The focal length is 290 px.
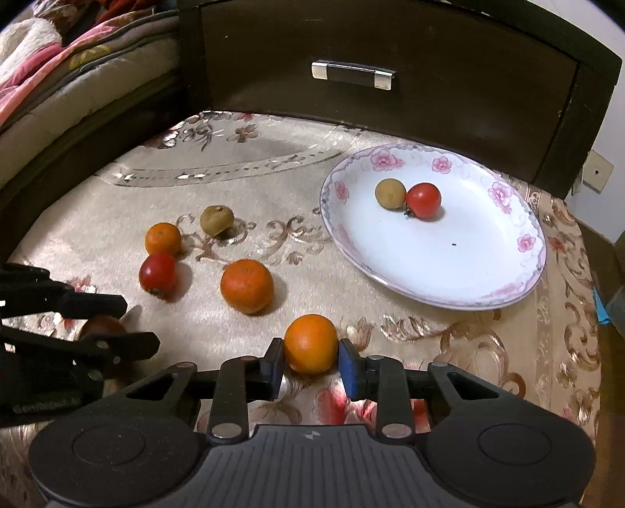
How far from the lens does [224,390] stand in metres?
0.074

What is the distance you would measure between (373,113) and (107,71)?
0.352 metres

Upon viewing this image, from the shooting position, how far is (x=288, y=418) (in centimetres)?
14.6

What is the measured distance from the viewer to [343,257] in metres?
0.213

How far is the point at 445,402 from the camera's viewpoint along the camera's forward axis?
0.066 m

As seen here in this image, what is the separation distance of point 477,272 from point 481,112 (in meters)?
0.175

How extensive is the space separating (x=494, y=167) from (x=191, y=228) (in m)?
0.319

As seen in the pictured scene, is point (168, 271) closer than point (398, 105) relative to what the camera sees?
Yes

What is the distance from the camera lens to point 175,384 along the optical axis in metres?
0.073

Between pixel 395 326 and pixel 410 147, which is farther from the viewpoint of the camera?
pixel 410 147

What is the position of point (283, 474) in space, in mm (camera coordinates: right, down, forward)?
(-6, 37, 44)

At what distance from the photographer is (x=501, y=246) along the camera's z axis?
199 millimetres

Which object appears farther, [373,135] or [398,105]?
[373,135]

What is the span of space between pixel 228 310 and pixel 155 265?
0.063 metres

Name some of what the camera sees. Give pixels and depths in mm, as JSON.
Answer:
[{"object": "red cherry tomato", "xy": [423, 199], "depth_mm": 209}, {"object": "longan", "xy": [390, 192], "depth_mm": 220}, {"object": "white flowered plate", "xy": [469, 266], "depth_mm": 193}, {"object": "small orange", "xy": [311, 343], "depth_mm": 130}]

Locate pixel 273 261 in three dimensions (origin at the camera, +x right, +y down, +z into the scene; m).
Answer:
(-0.030, -0.010, 0.213)

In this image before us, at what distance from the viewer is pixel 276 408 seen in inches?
5.87

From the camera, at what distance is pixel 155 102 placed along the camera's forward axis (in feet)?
1.116
